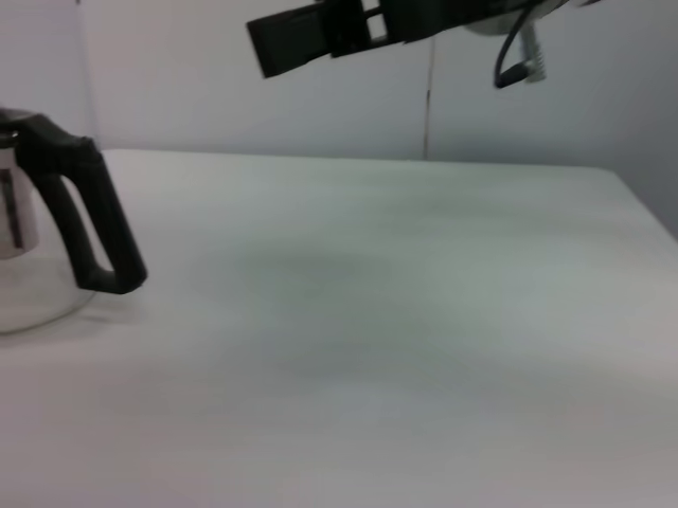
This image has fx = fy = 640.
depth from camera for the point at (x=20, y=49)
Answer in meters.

0.685 m

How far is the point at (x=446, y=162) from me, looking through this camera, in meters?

0.758 m

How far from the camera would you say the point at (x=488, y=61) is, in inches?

28.2 in

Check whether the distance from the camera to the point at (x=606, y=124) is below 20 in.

no

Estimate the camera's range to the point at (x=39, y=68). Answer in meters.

0.707 m

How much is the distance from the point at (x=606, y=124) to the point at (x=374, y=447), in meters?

0.573 m

